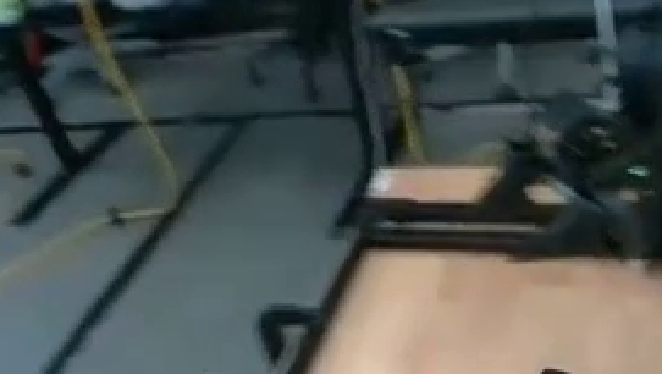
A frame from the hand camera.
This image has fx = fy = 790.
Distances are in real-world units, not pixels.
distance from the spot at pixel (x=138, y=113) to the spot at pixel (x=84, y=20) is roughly 44.4 inches
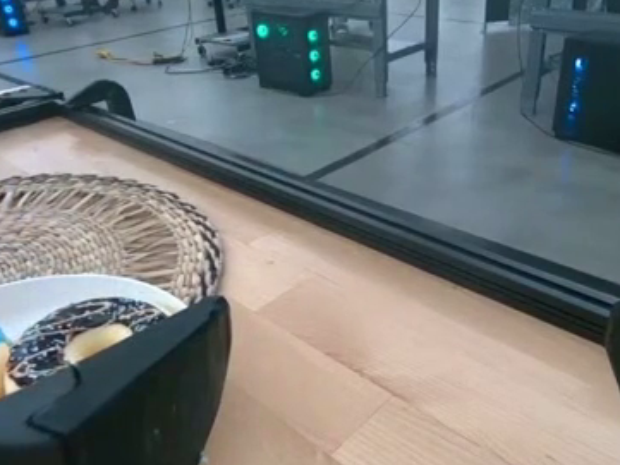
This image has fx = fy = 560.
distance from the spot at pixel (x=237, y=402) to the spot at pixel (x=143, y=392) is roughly 9.0 inches
